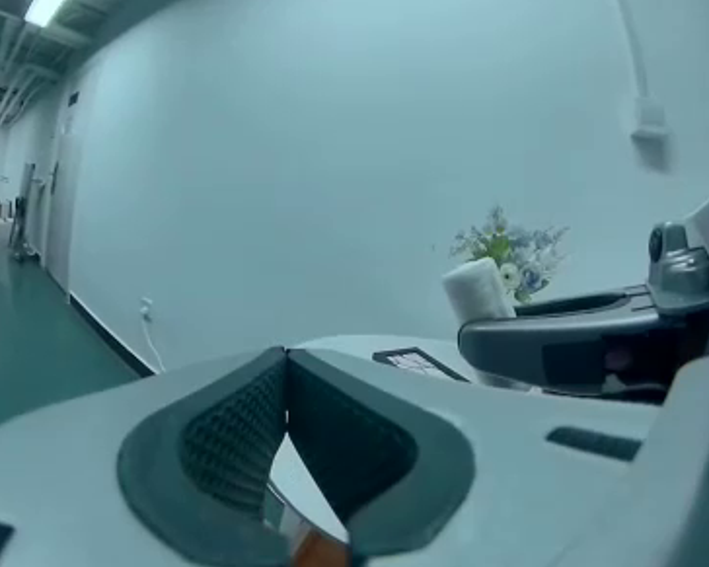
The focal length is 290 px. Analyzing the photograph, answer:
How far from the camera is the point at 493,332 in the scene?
0.495 ft

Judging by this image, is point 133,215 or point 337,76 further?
point 133,215

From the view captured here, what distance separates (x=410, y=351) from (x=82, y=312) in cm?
217.4

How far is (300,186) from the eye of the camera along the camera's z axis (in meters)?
0.85

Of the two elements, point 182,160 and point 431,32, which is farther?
point 182,160

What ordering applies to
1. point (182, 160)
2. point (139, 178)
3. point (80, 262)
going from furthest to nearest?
point (80, 262)
point (139, 178)
point (182, 160)

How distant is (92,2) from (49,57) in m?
1.27

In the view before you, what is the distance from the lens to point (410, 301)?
0.80m

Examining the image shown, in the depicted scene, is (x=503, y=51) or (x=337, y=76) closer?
(x=503, y=51)

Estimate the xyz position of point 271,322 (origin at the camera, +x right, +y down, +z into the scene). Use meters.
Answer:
(-0.266, 0.135, 0.958)

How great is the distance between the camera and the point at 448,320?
76.8 centimetres

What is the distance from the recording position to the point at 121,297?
1312 mm

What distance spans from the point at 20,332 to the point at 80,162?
1.30m

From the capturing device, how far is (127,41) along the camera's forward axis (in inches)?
44.59

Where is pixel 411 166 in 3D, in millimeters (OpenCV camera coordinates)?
(159, -296, 738)

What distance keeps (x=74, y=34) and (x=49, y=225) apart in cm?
184.0

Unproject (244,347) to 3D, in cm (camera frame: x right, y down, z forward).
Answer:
(-37.9, 24.2, 101.6)

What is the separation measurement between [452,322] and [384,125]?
21.44 inches

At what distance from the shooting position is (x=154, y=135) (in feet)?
3.55

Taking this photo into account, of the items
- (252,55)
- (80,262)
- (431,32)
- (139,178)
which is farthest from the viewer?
(80,262)

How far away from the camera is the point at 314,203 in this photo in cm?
84.5

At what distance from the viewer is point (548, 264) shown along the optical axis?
51.0 centimetres

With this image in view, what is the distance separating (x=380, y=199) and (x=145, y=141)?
1.27 meters
